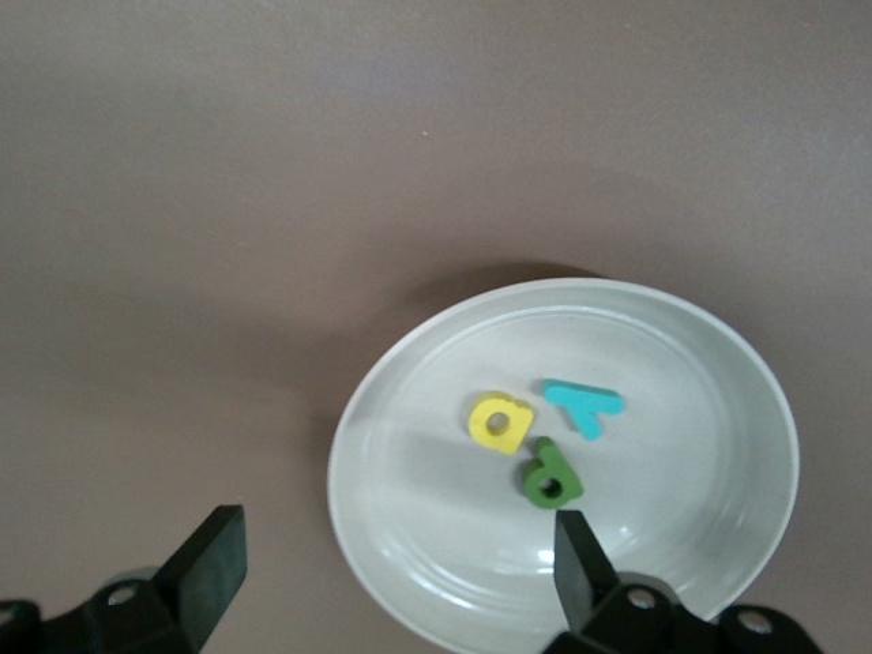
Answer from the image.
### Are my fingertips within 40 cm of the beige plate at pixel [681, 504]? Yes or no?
yes

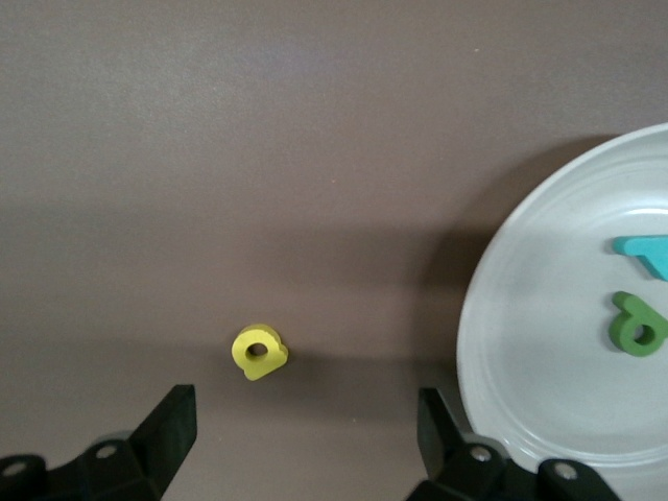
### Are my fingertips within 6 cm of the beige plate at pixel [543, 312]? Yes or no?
no

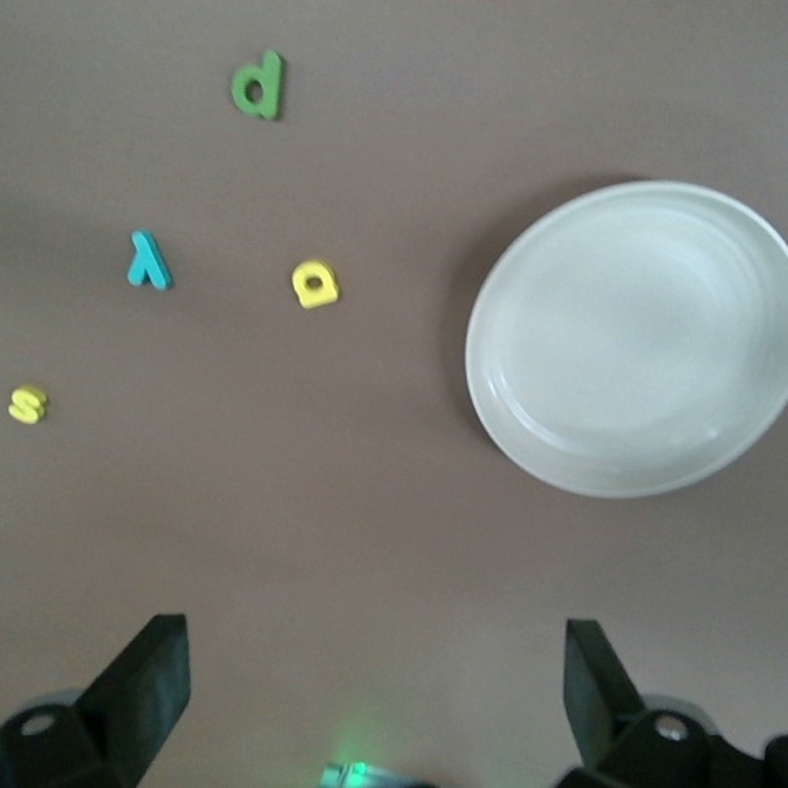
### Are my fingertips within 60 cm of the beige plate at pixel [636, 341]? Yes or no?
yes

